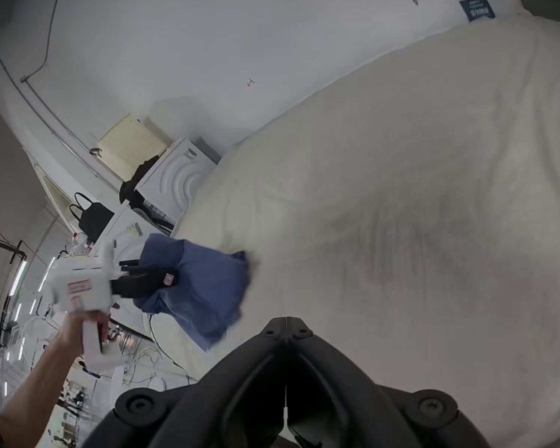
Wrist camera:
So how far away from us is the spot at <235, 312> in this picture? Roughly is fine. approximately 31 centimetres
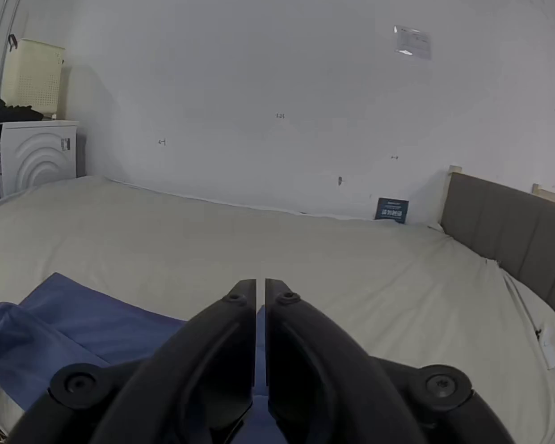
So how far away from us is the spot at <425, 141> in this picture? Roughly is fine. approximately 115 centimetres
